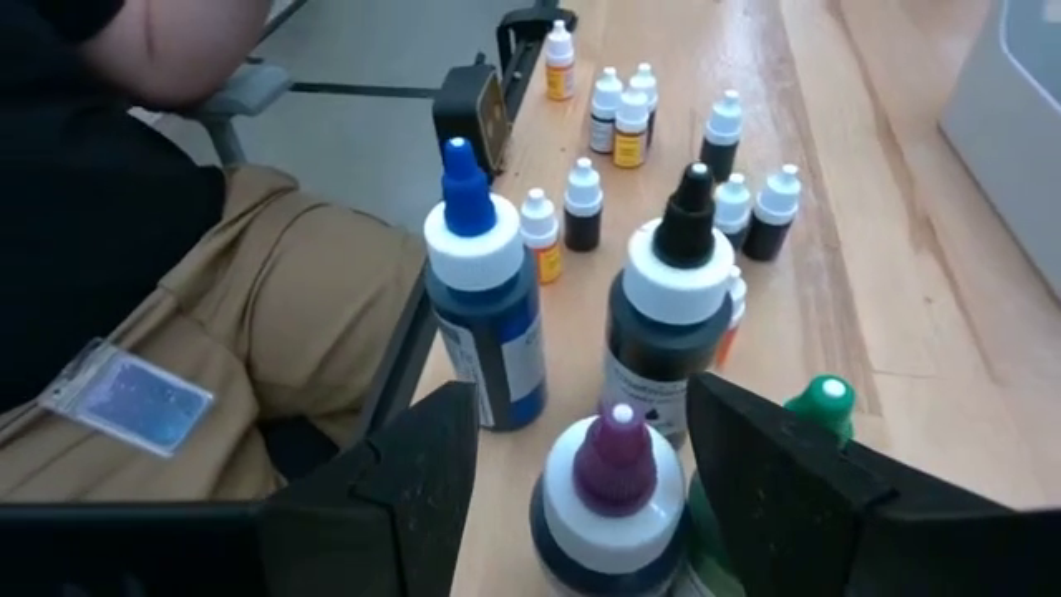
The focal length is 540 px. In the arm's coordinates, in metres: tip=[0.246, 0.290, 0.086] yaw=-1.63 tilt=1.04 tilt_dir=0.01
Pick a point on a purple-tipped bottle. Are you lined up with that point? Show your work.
Purple-tipped bottle: pixel (614, 481)
Where the gripper would land if it went straight down: (596, 534)
Error right in the image ≈ 0.004 m
Error up in the image ≈ -0.018 m, after correcting for the viewing angle (in raw pixels, the point is above the landing spot)
Image right, in the arm's axes = (cos(yaw), sin(yaw)) = (cos(-1.63), sin(-1.63)) = (-0.059, -0.998)
Image up, in the arm's axes = (-sin(yaw), cos(yaw)) = (0.998, -0.059)
Move = error right × image right + error up × image up = 0.004 × (-0.059, -0.998) + (-0.018) × (0.998, -0.059) = (-0.018, -0.003) m
New position = tip + move = (0.246, 0.290) + (-0.018, -0.003) = (0.228, 0.287) m
Distance to move = √((-0.018)² + (-0.003)²) = 0.018 m
Lined up (within 0.02 m)? 0.018 < 0.02, so yes
